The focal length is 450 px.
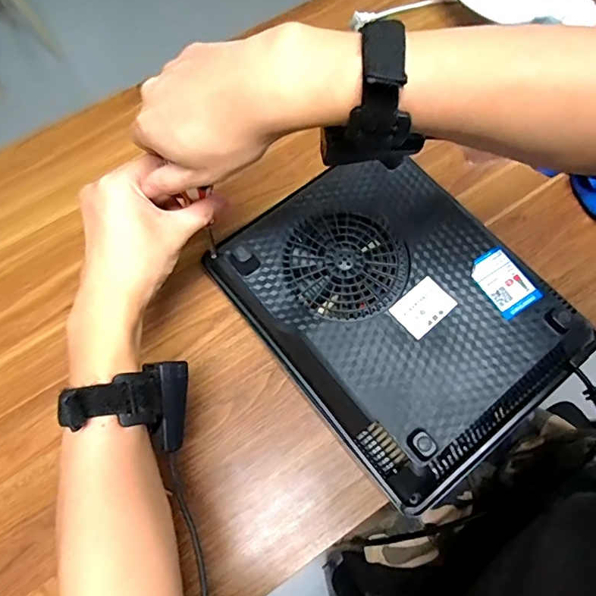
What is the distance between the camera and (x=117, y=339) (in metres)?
0.31

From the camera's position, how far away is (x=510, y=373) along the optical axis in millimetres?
412

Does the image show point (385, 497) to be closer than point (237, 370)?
Yes

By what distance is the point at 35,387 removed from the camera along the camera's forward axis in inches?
18.75

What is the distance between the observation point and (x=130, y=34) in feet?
6.31

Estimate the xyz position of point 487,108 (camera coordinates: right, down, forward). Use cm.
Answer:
(10.3, -10.2, 24.4)

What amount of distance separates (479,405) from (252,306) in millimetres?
239

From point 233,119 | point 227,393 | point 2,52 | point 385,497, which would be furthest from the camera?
point 2,52

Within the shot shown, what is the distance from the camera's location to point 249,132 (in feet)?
0.90

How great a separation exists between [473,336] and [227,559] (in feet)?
1.01

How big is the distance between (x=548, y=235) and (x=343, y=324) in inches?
11.22

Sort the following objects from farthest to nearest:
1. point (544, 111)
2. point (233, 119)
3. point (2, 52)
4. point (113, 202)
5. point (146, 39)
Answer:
point (146, 39) → point (2, 52) → point (113, 202) → point (233, 119) → point (544, 111)

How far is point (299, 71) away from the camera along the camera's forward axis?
25.1cm

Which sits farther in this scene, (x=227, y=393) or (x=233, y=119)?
(x=227, y=393)

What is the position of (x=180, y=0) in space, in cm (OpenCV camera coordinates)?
(-49.1, -124.9, 193.9)

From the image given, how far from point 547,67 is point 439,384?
0.27m

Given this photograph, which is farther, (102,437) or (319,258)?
(319,258)

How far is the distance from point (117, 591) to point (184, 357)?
0.817ft

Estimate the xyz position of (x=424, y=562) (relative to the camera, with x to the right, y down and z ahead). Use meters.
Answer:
(0.138, 0.288, 0.482)

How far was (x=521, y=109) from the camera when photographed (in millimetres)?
241

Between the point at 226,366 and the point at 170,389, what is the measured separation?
0.411ft

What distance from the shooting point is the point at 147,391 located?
1.036ft

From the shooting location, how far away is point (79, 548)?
0.25 m
